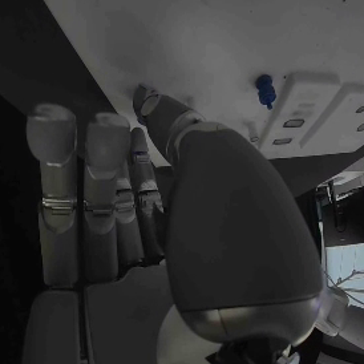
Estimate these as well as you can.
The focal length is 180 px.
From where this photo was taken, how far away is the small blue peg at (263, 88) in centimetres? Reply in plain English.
It's about 12.4 centimetres away.

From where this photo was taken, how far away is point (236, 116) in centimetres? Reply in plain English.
About 17.3 centimetres from the camera.

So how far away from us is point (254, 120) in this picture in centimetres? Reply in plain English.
Depth: 17.8 centimetres.

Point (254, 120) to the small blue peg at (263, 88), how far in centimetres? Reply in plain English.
Just about 5.6 centimetres.

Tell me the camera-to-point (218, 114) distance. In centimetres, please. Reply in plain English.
About 17.1 centimetres.

